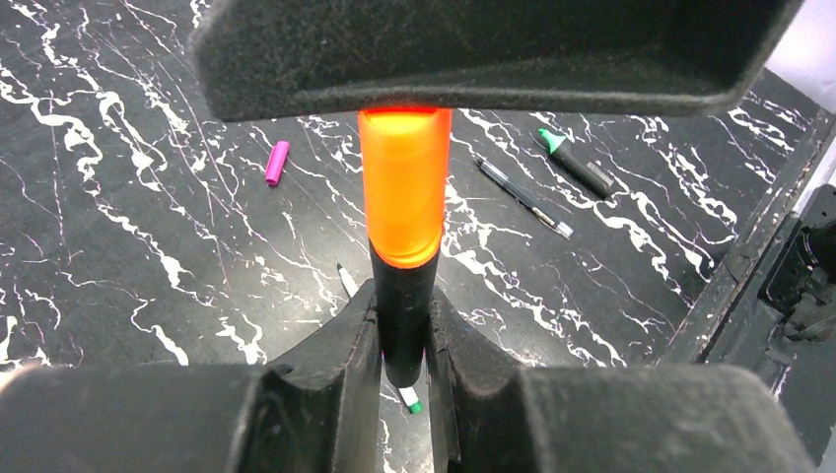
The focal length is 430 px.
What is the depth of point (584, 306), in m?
0.387
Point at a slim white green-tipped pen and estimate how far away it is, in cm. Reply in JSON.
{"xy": [410, 399], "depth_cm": 32.5}
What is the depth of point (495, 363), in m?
0.080
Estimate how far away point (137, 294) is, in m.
0.328
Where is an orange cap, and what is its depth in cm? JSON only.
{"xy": [404, 133], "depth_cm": 6.6}
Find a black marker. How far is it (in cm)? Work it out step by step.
Position in the image: (591, 174)
Endpoints: (538, 130), (612, 195)
Apparent size = √((612 - 538)² + (195 - 130)²) = 98 px
True size ≈ 10.0 cm
Distance = focal length × true size / apparent size = 430 × 10.0 / 98 = 43.9 cm
